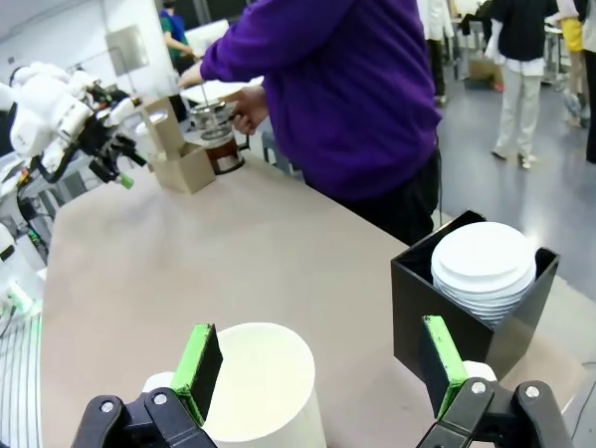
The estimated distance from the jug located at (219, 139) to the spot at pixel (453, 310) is 0.7 m.
